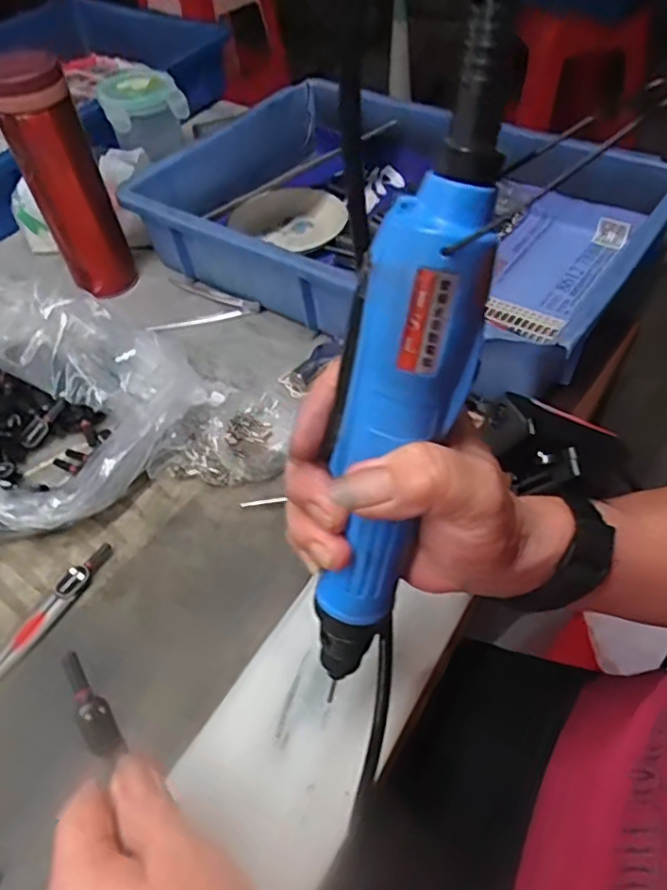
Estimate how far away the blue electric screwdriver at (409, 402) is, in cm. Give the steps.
Opposite edges: (441, 174), (335, 681)
Physical size across the line of sight ≈ 18.3 cm
Apparent size = √((441 - 335)² + (681 - 174)²) = 518 px
Focal length ≈ 620 px
Distance from the camera = focal length · physical size / apparent size = 620 · 18.3 / 518 = 21.9 cm
